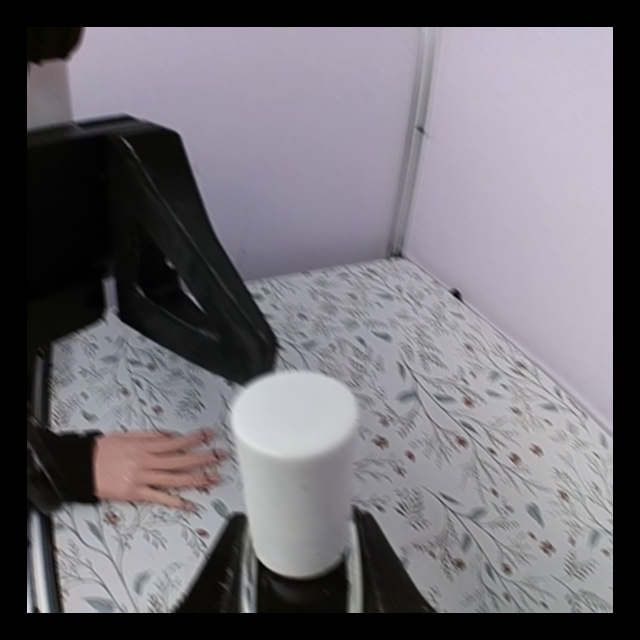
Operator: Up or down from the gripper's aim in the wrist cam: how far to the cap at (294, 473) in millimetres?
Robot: up 52
